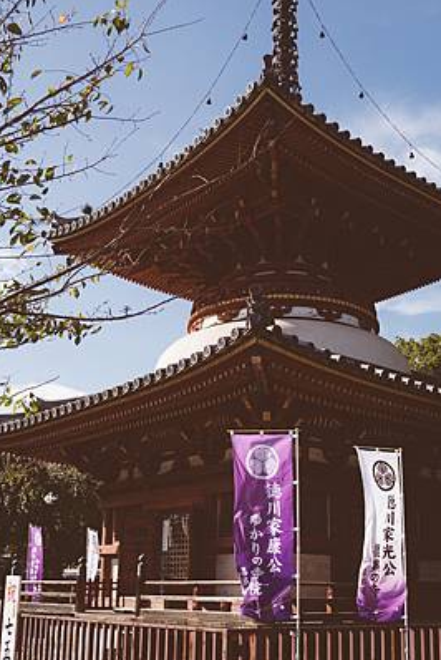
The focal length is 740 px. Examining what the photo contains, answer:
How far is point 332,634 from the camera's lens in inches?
293

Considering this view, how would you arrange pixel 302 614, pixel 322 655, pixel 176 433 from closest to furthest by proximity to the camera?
pixel 322 655 → pixel 302 614 → pixel 176 433

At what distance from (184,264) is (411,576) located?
7.03m

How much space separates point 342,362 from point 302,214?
4257mm

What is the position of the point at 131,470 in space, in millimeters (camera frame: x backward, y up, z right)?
(-13694, -2602, -1646)

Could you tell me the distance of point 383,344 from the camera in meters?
13.8

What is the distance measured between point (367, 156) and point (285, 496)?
6600mm

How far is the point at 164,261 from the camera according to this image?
14.4 metres

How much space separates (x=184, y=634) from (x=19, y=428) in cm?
715

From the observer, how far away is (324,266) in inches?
542

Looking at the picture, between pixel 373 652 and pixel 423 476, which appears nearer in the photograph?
pixel 373 652

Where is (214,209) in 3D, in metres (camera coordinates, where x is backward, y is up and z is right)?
(-12.58, 2.00, -0.09)

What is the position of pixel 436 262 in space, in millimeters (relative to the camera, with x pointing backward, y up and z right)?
(-14981, 1363, 4394)

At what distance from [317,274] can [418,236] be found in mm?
2221

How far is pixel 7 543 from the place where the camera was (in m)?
27.2

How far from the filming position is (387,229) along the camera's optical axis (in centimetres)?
1373

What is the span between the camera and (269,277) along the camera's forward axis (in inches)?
527

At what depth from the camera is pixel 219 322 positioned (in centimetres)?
1379

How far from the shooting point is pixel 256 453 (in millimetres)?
7683

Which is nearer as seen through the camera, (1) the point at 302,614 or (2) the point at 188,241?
(1) the point at 302,614

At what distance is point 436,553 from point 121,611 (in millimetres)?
5255

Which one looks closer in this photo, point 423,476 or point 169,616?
point 169,616

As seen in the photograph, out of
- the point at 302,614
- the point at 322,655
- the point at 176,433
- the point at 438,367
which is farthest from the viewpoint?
the point at 438,367
